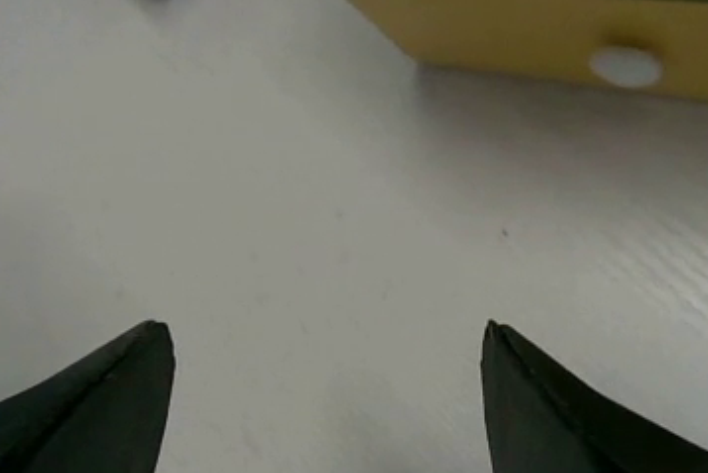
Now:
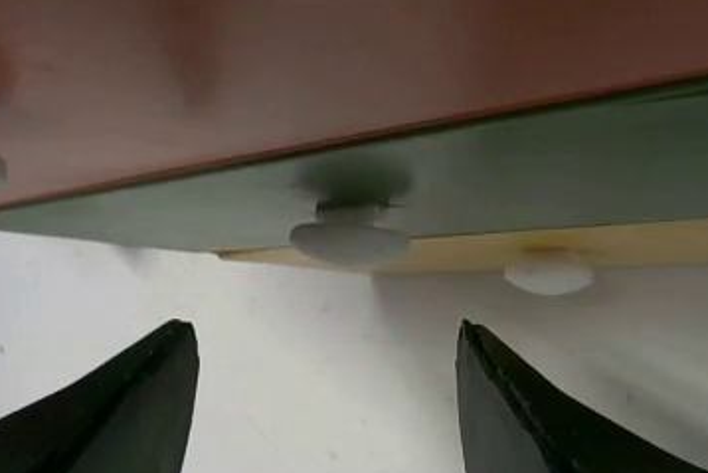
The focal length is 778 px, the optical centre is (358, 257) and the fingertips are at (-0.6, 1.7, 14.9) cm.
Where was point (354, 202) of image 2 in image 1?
out of view
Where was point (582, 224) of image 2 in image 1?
out of view
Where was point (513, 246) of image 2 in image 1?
[603, 34]
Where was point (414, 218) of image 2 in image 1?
out of view
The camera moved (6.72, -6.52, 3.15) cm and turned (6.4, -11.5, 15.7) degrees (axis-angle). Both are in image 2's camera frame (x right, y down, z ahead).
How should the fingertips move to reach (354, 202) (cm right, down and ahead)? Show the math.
Same point in image 1: out of view, so can't triangulate
Depth ≈ 13.2 cm
Right of the camera = (x - centre x) · depth / focal length = (354 - 358) · 13.2 / 778 = -0.1 cm
Down from the camera = (y - centre y) · depth / focal length = (202 - 257) · 13.2 / 778 = -0.9 cm
Offset = (right, down, depth) - fingertips = (-0.1, -0.9, 13.2) - (-0.6, 1.7, 14.9) = (0.5, -2.6, -1.7) cm
Between the fingers? no
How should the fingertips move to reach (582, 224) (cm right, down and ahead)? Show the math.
Same point in image 1: out of view, so can't triangulate
Depth ≈ 14.1 cm
Right of the camera = (x - centre x) · depth / focal length = (582 - 358) · 14.1 / 778 = 4.1 cm
Down from the camera = (y - centre y) · depth / focal length = (224 - 257) · 14.1 / 778 = -0.6 cm
Offset = (right, down, depth) - fingertips = (4.1, -0.6, 14.1) - (-0.6, 1.7, 14.9) = (4.7, -2.3, -0.8) cm
Between the fingers? no
